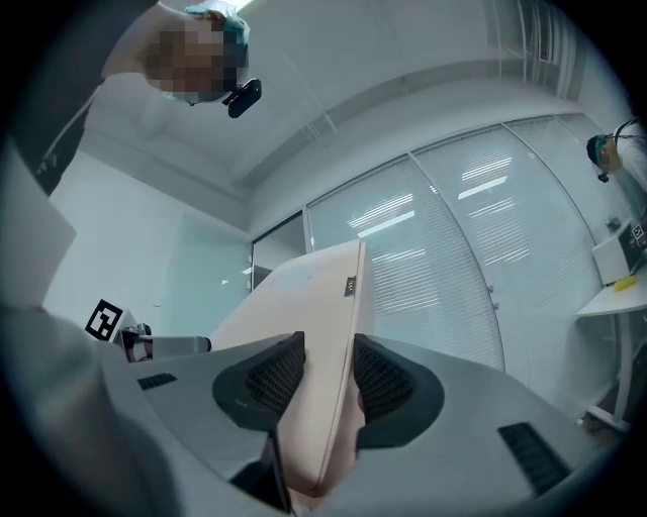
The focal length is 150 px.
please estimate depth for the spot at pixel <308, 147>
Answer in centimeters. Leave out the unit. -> 189.4
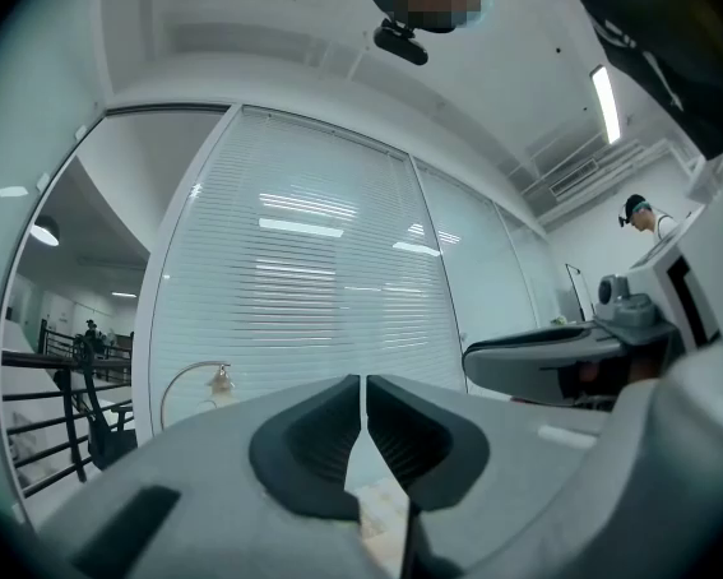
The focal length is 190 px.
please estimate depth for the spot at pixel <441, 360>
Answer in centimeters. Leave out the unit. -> 74.8
